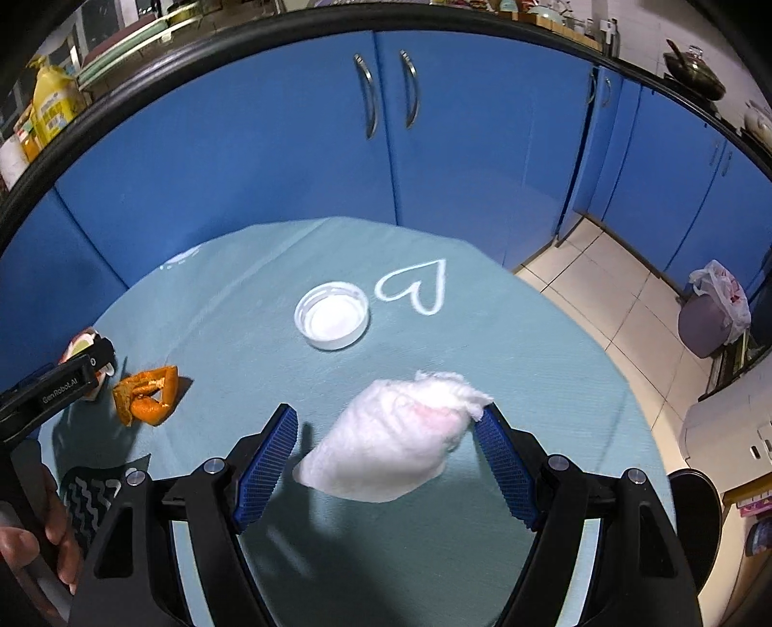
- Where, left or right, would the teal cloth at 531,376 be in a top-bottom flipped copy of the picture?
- Right
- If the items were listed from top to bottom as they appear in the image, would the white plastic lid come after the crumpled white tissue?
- No
